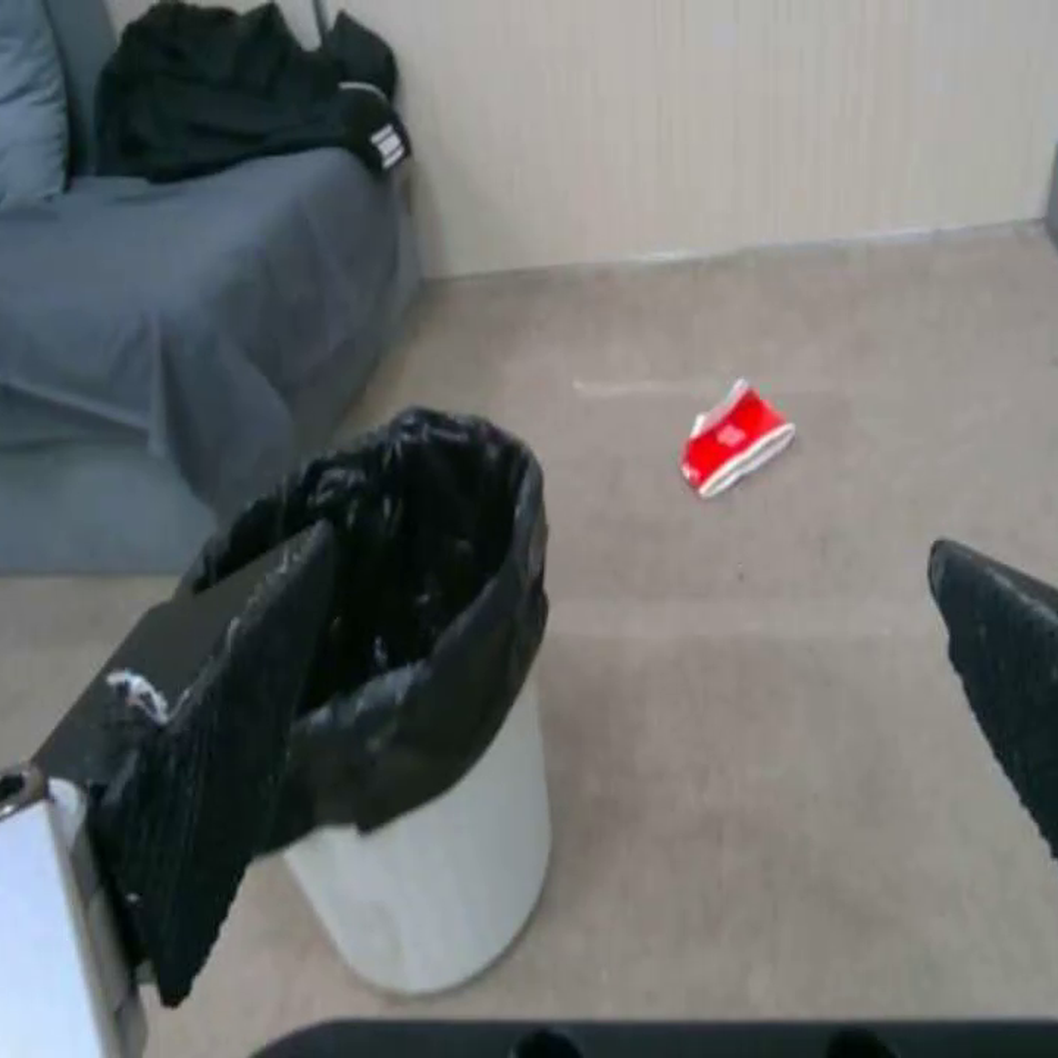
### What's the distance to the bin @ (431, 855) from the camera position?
The camera is 45 centimeters from the bin @ (431, 855).

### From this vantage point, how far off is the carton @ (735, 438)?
It's 92 centimeters away.

